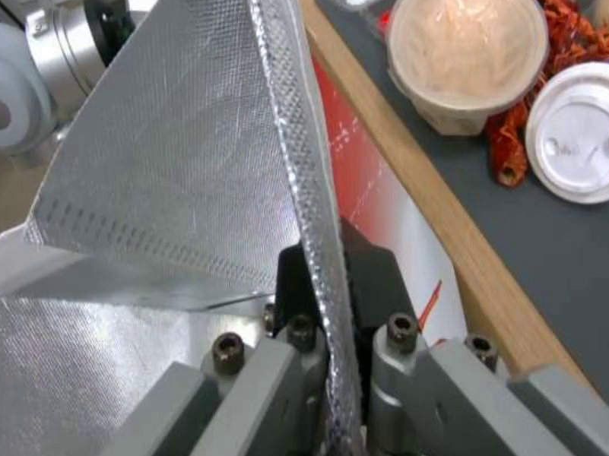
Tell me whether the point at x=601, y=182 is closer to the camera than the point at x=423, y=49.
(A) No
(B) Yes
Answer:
(B)
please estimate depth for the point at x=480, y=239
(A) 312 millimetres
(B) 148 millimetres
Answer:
(A)
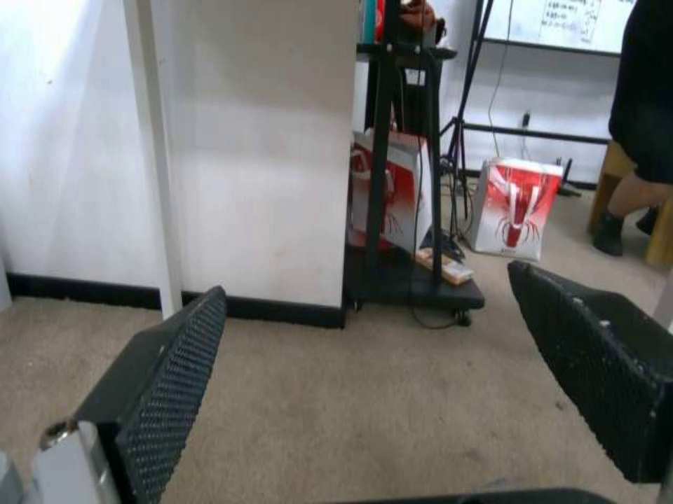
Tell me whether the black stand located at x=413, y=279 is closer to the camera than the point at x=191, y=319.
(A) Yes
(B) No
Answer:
(B)
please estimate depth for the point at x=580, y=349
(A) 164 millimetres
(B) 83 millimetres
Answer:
(B)
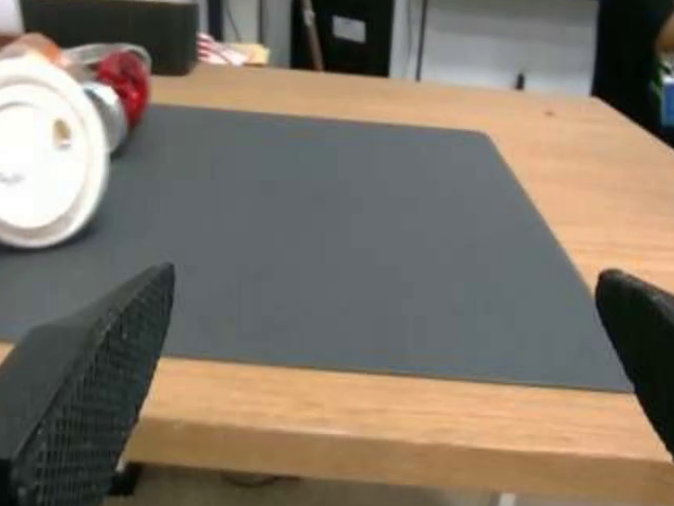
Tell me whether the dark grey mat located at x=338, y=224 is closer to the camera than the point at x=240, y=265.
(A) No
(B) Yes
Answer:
(A)
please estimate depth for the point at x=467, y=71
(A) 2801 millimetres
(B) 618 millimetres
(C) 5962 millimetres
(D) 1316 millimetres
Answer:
(A)
